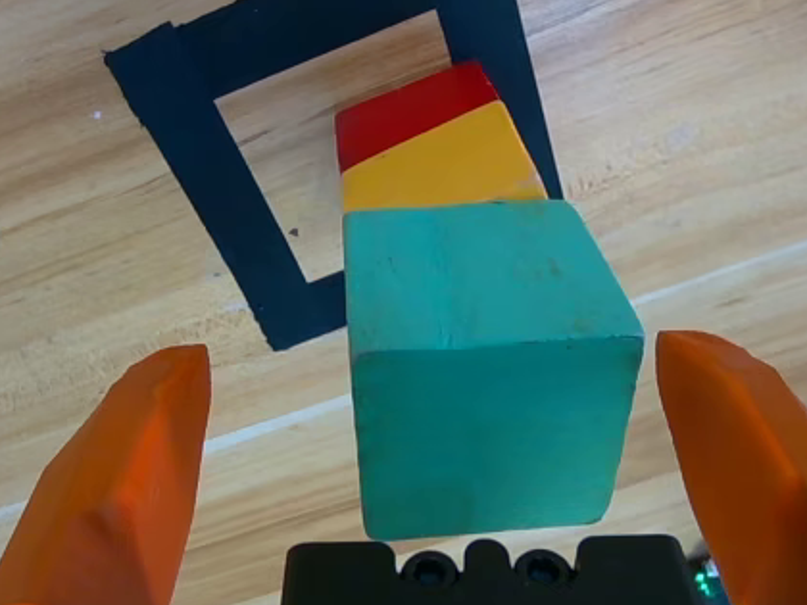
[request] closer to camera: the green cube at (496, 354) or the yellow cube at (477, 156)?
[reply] the green cube
